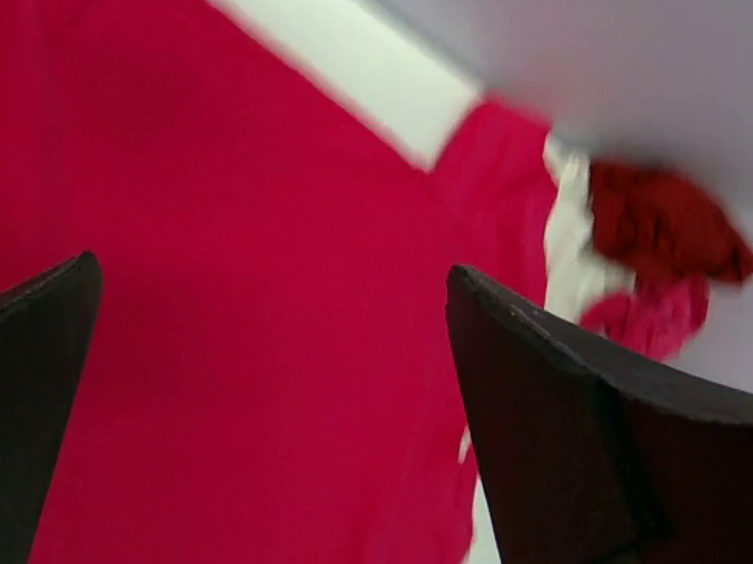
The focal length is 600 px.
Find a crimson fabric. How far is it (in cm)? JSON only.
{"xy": [658, 225], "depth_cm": 66.6}
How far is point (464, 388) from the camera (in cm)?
13.5
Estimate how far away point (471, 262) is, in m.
0.607
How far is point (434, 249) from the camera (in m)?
0.572
